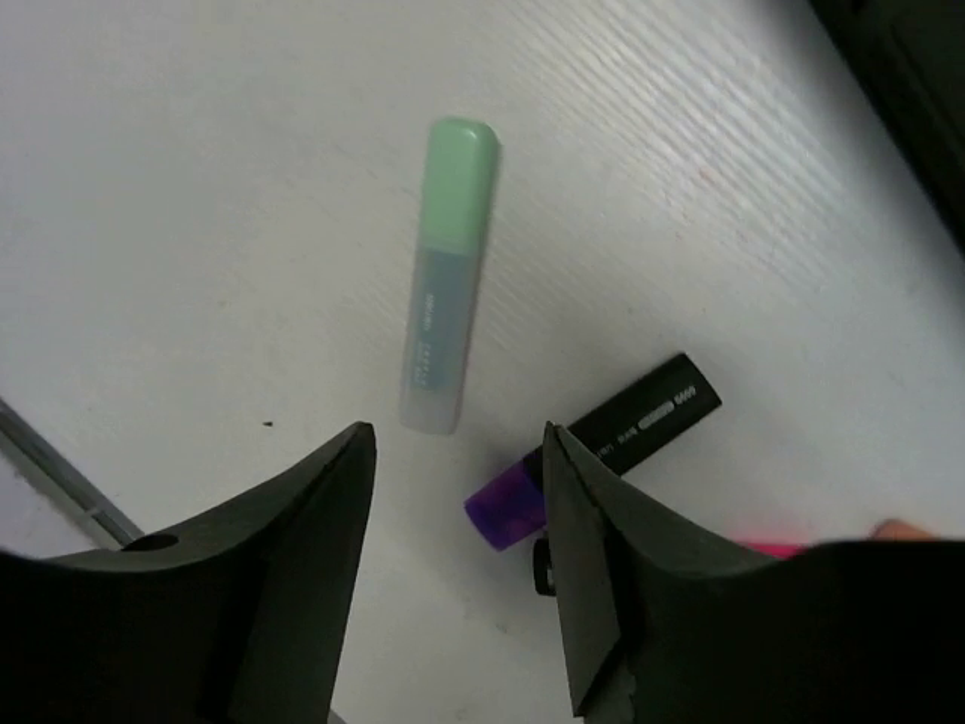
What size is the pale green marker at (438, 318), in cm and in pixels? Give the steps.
Actual size ≈ 11.9 cm
Edges: (422, 430), (469, 120)
Apparent size = √((469 - 422)² + (430 - 120)²) = 314 px
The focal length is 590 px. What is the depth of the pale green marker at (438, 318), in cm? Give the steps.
Depth = focal length × actual size / apparent size = 590 × 11.9 / 314 = 22.4 cm
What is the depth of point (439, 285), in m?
0.219
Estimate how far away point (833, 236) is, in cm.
19.5
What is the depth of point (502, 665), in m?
0.267
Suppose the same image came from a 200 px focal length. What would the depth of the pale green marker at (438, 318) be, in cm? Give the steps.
Depth = focal length × actual size / apparent size = 200 × 11.9 / 314 = 7.6 cm
